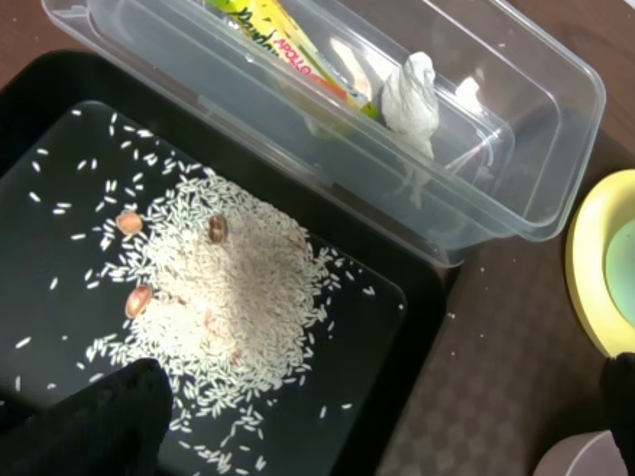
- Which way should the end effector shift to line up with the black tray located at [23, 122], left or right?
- Left.
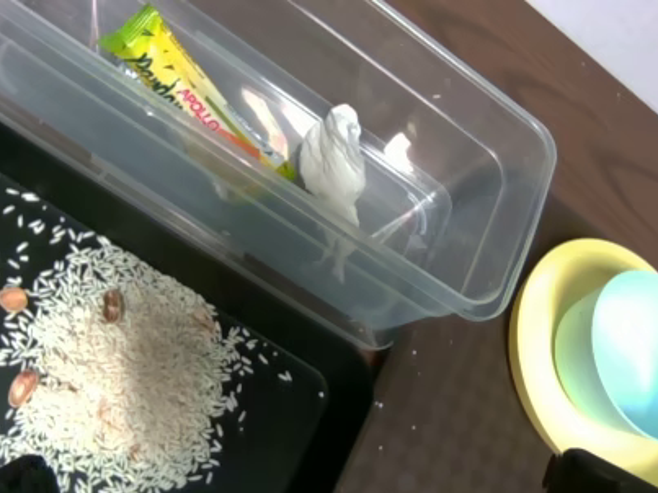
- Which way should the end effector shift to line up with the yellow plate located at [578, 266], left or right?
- Right.
